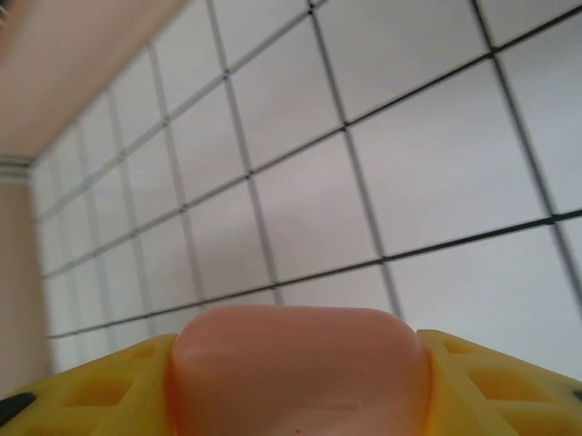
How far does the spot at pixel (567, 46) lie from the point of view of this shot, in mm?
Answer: 185 mm
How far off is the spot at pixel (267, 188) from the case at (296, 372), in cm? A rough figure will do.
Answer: 24 cm
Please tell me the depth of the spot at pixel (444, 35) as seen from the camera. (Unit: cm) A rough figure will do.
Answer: 22 cm
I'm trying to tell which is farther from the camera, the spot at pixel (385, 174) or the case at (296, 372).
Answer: the spot at pixel (385, 174)
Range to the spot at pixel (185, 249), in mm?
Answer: 378 mm
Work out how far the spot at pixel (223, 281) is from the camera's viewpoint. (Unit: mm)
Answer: 344 mm
